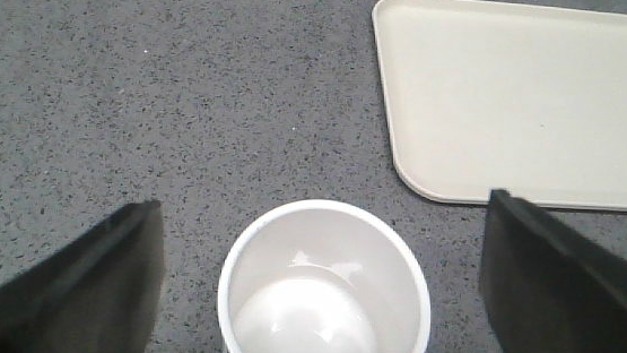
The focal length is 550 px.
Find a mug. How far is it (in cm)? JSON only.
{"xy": [324, 307], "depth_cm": 32.8}
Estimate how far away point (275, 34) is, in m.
0.472
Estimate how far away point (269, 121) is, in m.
0.411
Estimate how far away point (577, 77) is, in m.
0.492
